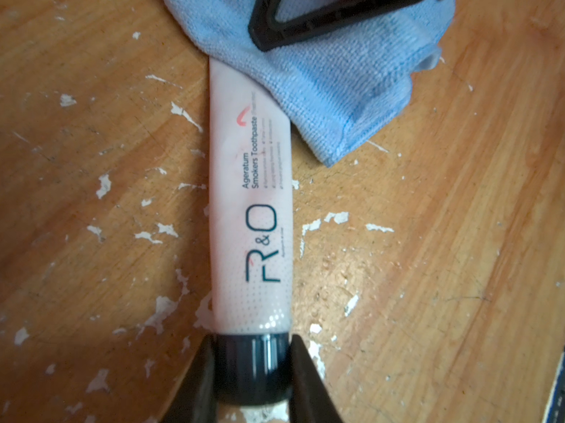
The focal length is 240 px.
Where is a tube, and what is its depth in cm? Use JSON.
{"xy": [251, 217], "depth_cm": 9.8}
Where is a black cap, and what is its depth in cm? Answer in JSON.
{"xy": [251, 357], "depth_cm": 8.0}
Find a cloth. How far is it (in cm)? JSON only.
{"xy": [338, 82], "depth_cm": 12.2}
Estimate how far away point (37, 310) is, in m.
0.099
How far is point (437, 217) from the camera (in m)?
0.158
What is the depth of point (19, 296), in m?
0.098
